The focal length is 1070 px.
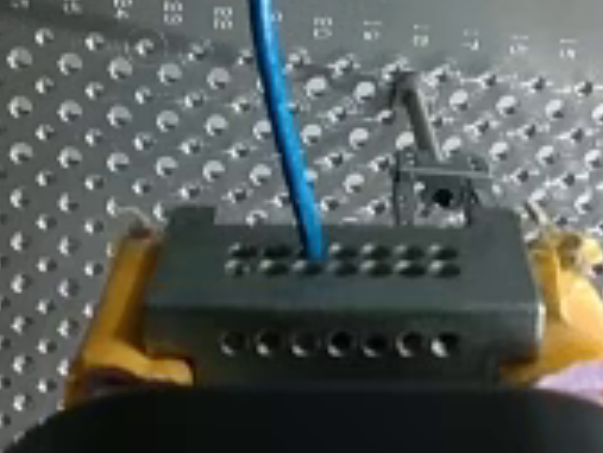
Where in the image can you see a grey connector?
[337,280]

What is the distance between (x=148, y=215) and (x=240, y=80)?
0.073 m

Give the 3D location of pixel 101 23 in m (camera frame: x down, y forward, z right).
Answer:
(-0.081, 0.429, -0.080)

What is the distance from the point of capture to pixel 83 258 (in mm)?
470

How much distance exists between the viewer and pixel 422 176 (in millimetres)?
330

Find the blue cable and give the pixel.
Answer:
[262,1]

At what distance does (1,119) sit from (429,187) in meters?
0.201

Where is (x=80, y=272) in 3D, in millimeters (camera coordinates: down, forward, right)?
(20, 472, -97)

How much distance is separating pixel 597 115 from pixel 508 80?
0.043 metres

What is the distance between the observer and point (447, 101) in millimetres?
440

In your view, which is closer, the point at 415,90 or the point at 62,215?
the point at 415,90

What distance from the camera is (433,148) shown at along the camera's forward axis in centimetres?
37.6

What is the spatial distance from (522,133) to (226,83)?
0.414 ft

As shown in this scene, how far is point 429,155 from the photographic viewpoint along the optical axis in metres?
0.366

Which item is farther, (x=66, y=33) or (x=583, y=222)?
(x=583, y=222)

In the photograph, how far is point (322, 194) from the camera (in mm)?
457

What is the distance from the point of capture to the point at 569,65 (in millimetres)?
433

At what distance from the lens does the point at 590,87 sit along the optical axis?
0.437 meters
